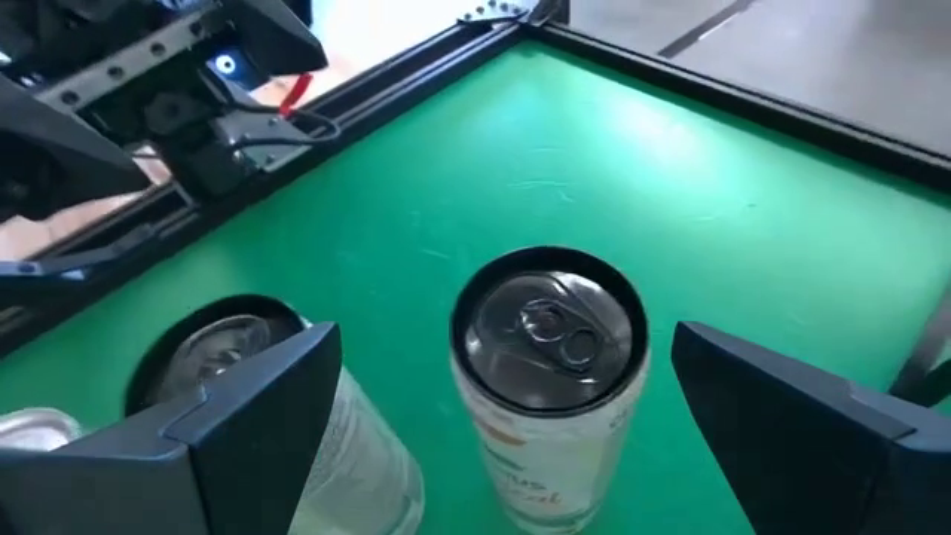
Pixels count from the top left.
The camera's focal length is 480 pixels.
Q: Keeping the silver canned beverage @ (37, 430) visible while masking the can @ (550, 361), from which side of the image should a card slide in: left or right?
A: Right
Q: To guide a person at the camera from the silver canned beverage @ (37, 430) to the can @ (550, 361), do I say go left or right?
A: Right
